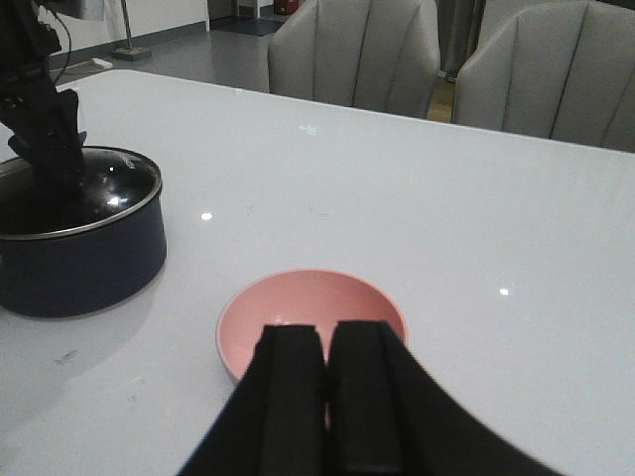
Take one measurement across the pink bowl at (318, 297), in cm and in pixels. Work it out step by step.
Real size ~ 13.3 cm
Edge pixels: (216, 336), (385, 296)
Apparent size = sqrt((385 - 216)**2 + (336 - 296)**2) = 174 px
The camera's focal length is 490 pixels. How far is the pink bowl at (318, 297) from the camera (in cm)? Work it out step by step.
Depth = focal length * real size / apparent size = 490 * 13.3 / 174 = 37.5 cm
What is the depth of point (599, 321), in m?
0.444
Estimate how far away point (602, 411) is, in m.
0.362
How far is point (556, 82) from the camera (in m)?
1.170
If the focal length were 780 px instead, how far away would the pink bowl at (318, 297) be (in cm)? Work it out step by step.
Depth = focal length * real size / apparent size = 780 * 13.3 / 174 = 59.6 cm
